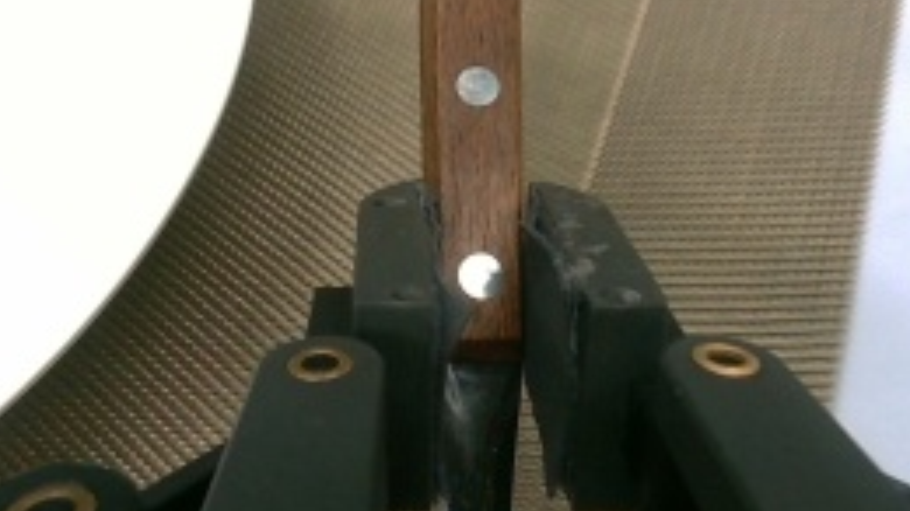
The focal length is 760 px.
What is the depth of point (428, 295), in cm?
7.8
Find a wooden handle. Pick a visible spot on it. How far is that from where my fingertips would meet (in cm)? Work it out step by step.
Where the fingertips would meet: at (482, 310), depth: about 11.2 cm
Wooden handle: at (463, 124), depth: about 9.5 cm
Ahead = object depth - fingertip depth = 9.5 - 11.2 = -1.7 cm
Right of the fingertips: about -0.4 cm
Down from the fingertips: about -2.4 cm
Straight-line distance = sqrt(ahead^2 + right^2 + down^2) = sqrt((-1.7)^2 + (-0.4)^2 + (-2.4)^2) = 3.0 cm
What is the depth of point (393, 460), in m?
0.08
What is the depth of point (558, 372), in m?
0.08
